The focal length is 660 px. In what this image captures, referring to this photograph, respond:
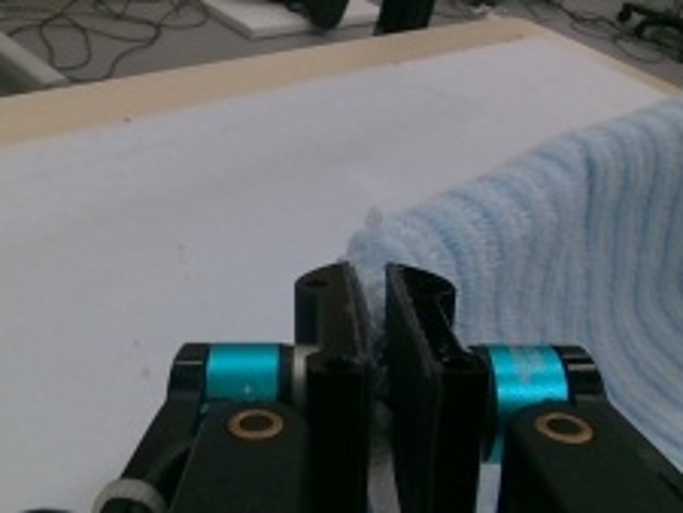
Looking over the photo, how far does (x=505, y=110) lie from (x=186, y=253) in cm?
25.6

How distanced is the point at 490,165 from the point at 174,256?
0.613 ft

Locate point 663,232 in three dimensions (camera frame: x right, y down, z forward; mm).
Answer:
(118, -9, 250)

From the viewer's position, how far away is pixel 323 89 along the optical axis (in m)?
0.384

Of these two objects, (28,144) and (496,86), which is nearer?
(28,144)

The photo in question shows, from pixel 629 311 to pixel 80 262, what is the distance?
0.643 feet

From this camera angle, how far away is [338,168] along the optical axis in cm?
31.6

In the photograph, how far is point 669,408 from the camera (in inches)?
9.30

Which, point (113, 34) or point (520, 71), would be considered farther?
point (113, 34)

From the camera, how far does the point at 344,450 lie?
7.9 centimetres

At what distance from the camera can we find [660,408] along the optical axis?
234 mm

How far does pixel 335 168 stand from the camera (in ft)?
1.034

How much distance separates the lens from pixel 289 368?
8.3 cm

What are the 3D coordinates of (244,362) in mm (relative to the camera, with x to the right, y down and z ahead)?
(-13, 14, 84)

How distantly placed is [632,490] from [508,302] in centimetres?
13.0

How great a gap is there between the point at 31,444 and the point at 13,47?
1.753 meters

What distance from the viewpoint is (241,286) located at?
23.3 cm

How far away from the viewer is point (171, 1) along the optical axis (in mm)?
2244

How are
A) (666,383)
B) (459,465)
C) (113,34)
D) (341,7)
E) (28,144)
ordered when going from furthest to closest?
(341,7), (113,34), (28,144), (666,383), (459,465)

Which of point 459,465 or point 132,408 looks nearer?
point 459,465

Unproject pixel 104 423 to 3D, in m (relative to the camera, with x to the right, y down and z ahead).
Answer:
(-0.065, 0.046, 0.174)

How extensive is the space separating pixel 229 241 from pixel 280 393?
0.175 meters

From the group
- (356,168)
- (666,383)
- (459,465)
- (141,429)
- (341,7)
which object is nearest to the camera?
(459,465)
